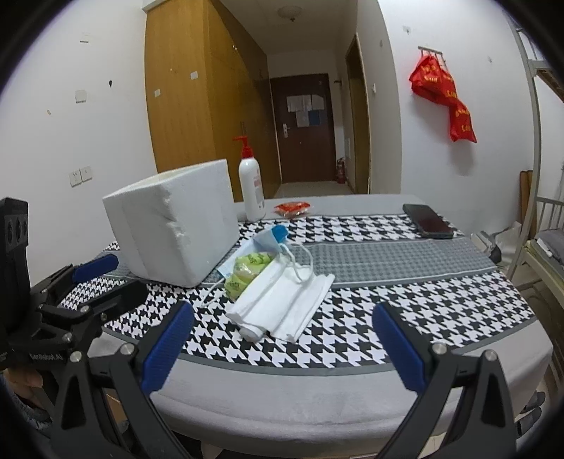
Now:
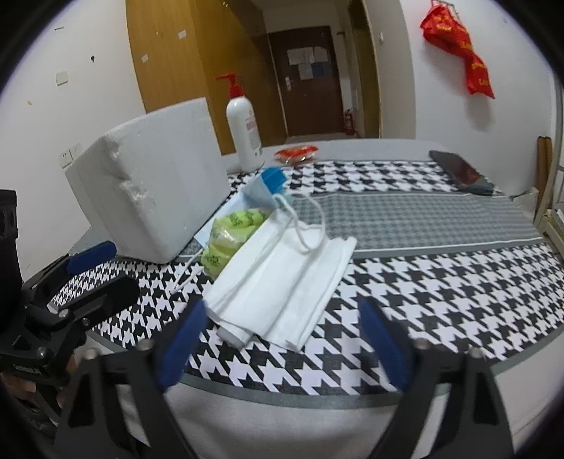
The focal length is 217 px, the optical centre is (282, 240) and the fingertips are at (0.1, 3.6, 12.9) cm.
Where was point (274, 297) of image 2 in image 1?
[279, 309]
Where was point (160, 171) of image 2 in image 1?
[195, 217]
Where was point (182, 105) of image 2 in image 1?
[211, 165]
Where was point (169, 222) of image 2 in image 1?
[197, 256]
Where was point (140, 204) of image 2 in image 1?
[180, 240]
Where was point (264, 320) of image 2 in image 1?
[273, 322]
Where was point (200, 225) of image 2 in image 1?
[218, 261]
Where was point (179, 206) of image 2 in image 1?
[205, 245]
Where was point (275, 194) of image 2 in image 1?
[280, 243]
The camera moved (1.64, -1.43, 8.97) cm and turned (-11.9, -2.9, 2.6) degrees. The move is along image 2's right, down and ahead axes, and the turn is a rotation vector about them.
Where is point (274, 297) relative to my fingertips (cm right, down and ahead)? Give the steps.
Match in image 1: (279, 309)
Lens distortion: small
Without the rotation = (279, 309) rotated by (11.9, 2.9, -2.6) degrees = (292, 262)
Shift in y = 262 - 297 = -35 px
Pixels from centre = 262 - 240 = 22 px
Depth = (focal length * move down - pixels from centre * move ahead) / shift = (217 * (-1.43) - 22 * 8.97) / (-35) = (-310.31 - 197.34) / (-35) = -507.65 / (-35) = 14.5 cm
Right of the camera = (x - centre x) * depth / focal length = (274 - 282) * 14.5 / 217 = -0.5 cm
Down from the camera = (y - centre y) * depth / focal length = (297 - 240) * 14.5 / 217 = 3.8 cm
From the fingertips = (right, down, depth) - fingertips = (-0.5, 3.8, 14.5) - (0.1, 3.6, 12.9) = (-0.6, 0.2, 1.6) cm
Is that point where the fingertips would close? maybe
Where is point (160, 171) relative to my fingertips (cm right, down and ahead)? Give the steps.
Match in image 1: (195, 217)
Lens distortion: too large to triangulate
Depth ≈ 19.5 cm
Right of the camera ≈ -12.9 cm
Down from the camera ≈ -7.3 cm
From the fingertips = (right, down, depth) - fingertips = (-12.9, -7.3, 19.5) - (0.1, 3.6, 12.9) = (-13.0, -10.9, 6.6) cm
Is that point where the fingertips would close? no
